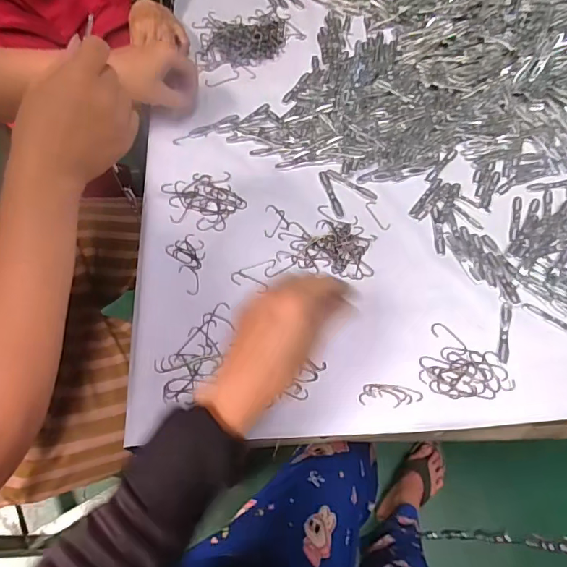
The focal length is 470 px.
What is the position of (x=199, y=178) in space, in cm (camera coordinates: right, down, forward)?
(-10.1, -12.6, 55.6)

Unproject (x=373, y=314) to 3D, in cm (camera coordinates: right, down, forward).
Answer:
(9.4, 3.2, 48.7)

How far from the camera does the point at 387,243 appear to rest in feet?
1.719

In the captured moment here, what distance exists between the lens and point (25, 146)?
33.3 cm

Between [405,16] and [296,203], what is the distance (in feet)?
1.208

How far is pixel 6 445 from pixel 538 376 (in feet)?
1.518

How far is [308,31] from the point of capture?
68.8 centimetres

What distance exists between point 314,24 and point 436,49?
0.604 feet

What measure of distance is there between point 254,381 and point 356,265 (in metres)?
0.228

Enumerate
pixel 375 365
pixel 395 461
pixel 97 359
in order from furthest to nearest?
pixel 395 461 → pixel 97 359 → pixel 375 365

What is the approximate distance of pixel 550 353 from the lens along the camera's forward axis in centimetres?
47.2

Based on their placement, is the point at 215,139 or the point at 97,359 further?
the point at 215,139

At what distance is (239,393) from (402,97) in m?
0.478

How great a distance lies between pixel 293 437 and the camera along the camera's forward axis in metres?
0.429

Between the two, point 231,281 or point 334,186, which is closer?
point 231,281

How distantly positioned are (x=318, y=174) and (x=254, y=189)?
0.081m

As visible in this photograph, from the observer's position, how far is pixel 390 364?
1.514ft

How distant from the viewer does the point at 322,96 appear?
2.022 feet

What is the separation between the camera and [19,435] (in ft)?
1.018

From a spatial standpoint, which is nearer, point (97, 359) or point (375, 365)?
point (375, 365)

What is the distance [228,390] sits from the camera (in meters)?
0.322

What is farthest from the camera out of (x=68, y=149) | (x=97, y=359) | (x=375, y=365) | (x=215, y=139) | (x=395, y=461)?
(x=395, y=461)

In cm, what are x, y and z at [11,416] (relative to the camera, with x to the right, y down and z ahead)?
(-17.7, 8.7, 30.4)
